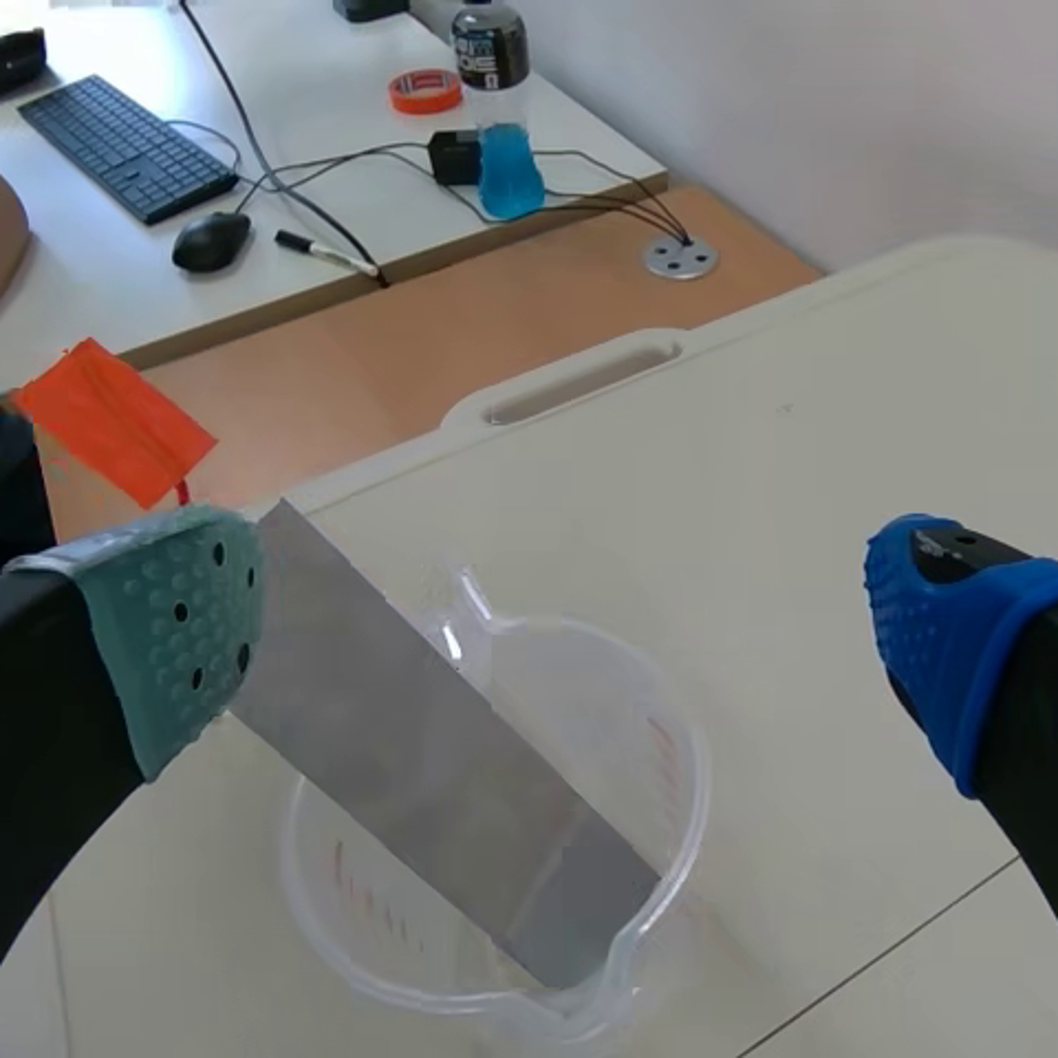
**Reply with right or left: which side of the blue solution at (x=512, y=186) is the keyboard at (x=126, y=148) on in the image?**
left

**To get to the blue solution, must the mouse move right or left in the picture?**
right

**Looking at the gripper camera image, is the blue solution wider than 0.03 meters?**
yes

